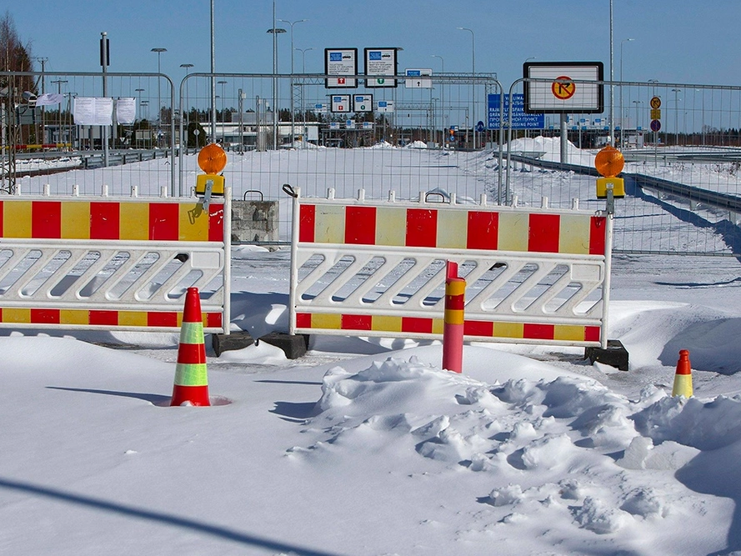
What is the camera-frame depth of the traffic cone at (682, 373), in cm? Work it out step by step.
Edge pixels: (687, 349), (679, 396)
True span across the line of sight ≈ 28.2 cm
Apparent span = √((687 − 679)² + (396 − 349)²) = 48 px
Focal length ≈ 1000 px
Depth = focal length × true span ÷ apparent span = 1000 × 28.2 ÷ 48 = 587.5 cm
